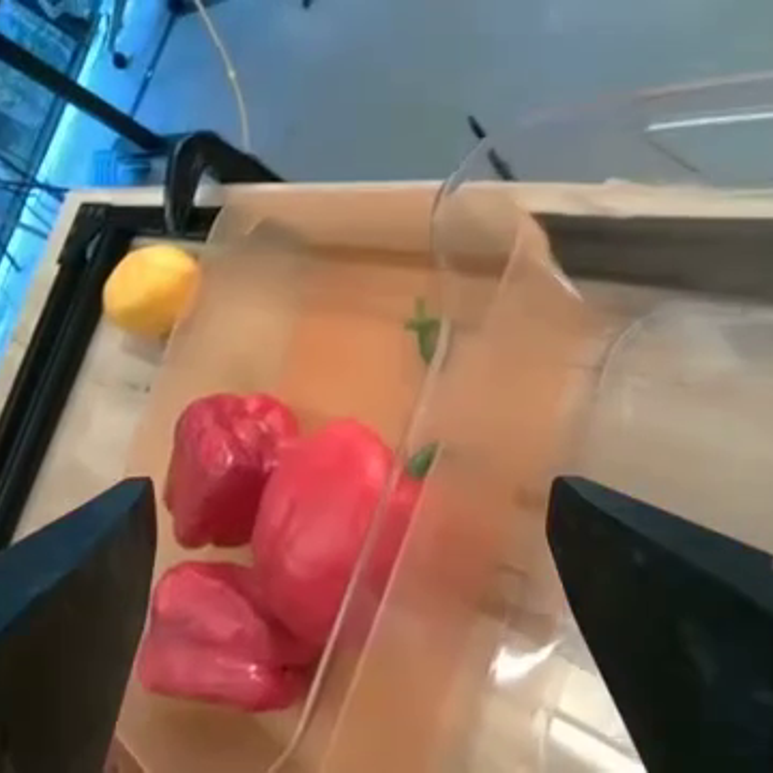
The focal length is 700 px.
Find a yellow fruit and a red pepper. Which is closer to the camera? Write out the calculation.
Yellow fruit: pixel (151, 282), depth ≈ 45.2 cm
Red pepper: pixel (232, 428), depth ≈ 33.0 cm
Comparison: 33.0 < 45.2
Answer: red pepper
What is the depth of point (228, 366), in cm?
38.6
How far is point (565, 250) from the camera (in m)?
0.274
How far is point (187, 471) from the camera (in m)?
0.332
